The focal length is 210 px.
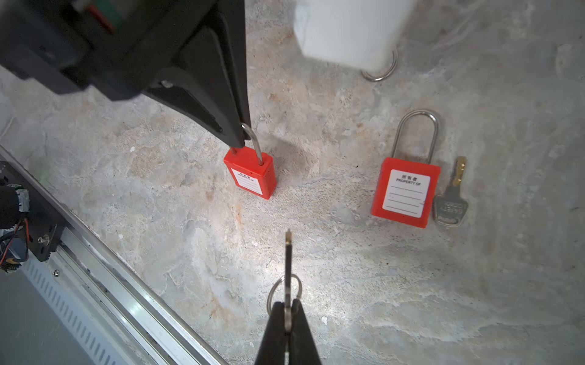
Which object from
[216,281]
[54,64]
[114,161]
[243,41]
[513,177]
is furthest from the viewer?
[114,161]

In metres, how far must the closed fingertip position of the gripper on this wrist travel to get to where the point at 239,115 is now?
0.110

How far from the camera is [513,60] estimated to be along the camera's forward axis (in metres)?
0.158

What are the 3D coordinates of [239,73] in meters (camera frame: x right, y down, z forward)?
(-0.023, -0.062, 0.110)

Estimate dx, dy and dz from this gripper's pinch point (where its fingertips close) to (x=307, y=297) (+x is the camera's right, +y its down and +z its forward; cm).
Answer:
(2.6, 4.1, 10.5)

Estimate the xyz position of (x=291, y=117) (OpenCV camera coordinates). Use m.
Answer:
(0.010, -0.076, 0.210)

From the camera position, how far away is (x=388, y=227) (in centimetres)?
18.0

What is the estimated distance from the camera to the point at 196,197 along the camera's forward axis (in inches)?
9.56

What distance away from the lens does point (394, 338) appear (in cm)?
17.6

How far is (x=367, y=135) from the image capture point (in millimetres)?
187

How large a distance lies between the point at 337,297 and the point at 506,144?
17.7 centimetres

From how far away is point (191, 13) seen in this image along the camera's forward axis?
0.074 metres

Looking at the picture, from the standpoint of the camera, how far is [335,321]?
191mm

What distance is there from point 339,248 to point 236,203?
116 mm

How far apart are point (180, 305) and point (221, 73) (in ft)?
0.813

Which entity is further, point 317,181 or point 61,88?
point 317,181

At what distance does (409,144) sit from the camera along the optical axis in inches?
6.96

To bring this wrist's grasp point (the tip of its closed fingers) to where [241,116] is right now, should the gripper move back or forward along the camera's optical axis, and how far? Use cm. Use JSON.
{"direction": "forward", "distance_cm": 3.8}

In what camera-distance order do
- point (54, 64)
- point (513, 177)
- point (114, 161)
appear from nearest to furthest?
point (54, 64) < point (513, 177) < point (114, 161)

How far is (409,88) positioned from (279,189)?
0.471 feet

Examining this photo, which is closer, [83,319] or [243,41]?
[243,41]

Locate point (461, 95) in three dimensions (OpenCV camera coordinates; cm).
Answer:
(14.6, -7.7, 16.7)

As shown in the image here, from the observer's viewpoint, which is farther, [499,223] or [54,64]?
[499,223]

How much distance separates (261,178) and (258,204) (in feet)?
0.169

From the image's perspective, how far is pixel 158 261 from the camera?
0.258 m

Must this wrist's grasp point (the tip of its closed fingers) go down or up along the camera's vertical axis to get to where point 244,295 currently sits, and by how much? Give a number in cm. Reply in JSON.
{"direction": "down", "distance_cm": 4.8}

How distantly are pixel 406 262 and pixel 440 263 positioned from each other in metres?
0.025
